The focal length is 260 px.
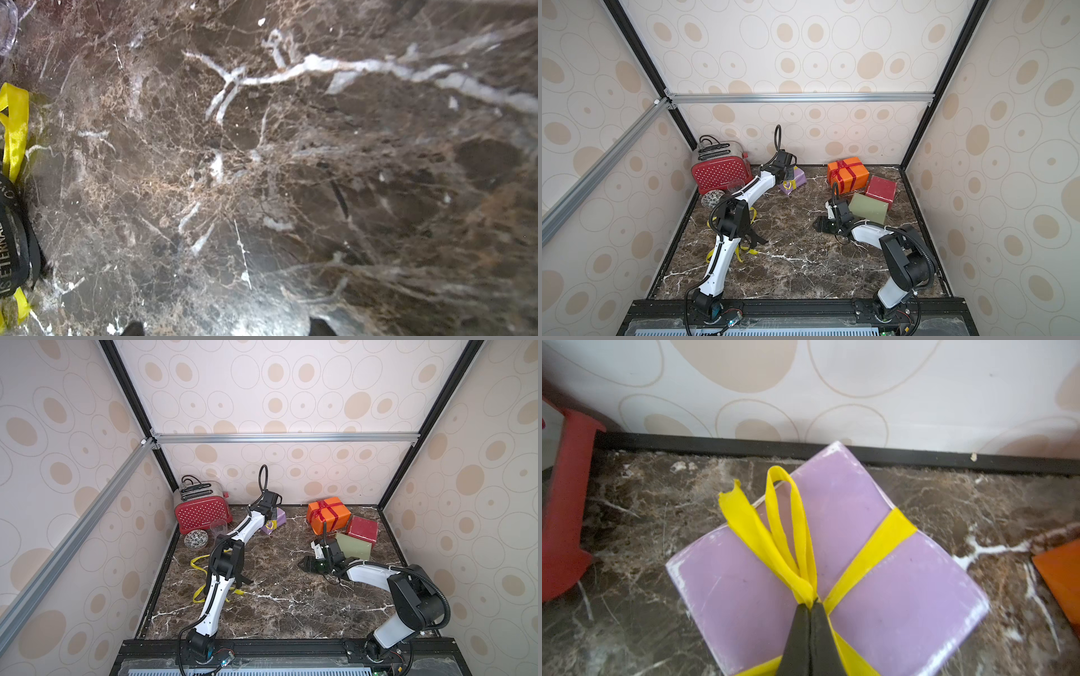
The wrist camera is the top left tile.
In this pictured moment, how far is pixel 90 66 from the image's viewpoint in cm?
21.4

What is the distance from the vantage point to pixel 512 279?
0.325ft

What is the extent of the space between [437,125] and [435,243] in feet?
0.135

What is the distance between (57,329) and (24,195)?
0.475ft

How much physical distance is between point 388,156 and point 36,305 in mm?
336

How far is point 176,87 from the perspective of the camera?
0.169 m

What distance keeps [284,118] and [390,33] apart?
0.053 m

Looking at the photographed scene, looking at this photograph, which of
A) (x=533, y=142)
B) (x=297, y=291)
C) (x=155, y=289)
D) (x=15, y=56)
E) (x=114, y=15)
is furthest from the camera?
(x=15, y=56)

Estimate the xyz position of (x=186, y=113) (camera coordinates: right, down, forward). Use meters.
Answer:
(-0.053, -0.032, 0.164)

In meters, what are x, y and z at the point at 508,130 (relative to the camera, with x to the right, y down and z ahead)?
(0.079, -0.011, 0.104)

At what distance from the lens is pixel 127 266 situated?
175mm

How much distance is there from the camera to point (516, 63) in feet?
0.345

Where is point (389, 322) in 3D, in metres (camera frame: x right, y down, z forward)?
(0.047, 0.057, 0.111)

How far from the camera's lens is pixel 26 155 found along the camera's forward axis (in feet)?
0.847

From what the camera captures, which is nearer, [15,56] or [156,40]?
[156,40]

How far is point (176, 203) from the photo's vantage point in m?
0.161

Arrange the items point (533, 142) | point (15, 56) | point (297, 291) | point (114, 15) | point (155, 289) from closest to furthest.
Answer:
point (533, 142) < point (297, 291) < point (155, 289) < point (114, 15) < point (15, 56)

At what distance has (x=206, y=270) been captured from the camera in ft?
0.483

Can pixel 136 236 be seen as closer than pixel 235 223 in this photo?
No

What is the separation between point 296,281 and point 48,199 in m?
0.256

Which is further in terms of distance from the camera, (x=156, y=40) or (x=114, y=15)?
(x=114, y=15)

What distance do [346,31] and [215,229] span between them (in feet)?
0.369

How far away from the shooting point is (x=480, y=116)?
0.351ft
